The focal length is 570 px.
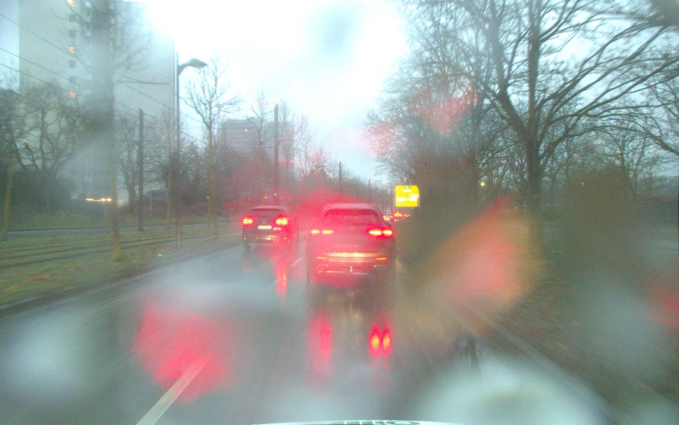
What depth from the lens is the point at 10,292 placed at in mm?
9094

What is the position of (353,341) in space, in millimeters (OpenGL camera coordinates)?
(166, -2366, -10687)

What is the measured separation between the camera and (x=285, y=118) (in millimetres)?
44398

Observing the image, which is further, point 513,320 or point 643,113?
point 643,113

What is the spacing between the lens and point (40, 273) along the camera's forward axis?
12.4 metres

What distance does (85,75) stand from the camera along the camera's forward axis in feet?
48.1

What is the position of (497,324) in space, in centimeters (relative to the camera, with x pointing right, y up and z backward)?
(190, -137, -711)

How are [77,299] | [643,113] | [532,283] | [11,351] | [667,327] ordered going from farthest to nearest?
[643,113], [532,283], [77,299], [667,327], [11,351]

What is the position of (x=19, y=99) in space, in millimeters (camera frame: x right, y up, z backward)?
(-14829, 4749, -26051)

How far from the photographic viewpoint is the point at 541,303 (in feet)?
28.1

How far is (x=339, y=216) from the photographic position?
10897mm

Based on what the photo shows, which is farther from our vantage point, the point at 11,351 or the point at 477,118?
the point at 477,118

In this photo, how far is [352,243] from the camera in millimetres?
10831

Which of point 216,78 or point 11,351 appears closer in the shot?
point 11,351

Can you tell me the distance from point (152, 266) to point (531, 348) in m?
10.5

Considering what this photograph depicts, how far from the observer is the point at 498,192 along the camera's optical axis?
68886mm

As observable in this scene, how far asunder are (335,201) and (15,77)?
21.6 metres

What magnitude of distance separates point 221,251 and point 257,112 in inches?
630

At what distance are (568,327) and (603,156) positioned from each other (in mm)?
45279

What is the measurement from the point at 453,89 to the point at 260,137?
13491 mm

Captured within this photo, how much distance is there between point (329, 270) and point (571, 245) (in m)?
14.3

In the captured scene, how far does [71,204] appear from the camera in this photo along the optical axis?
55686mm

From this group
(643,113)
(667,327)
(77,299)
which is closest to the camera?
(667,327)
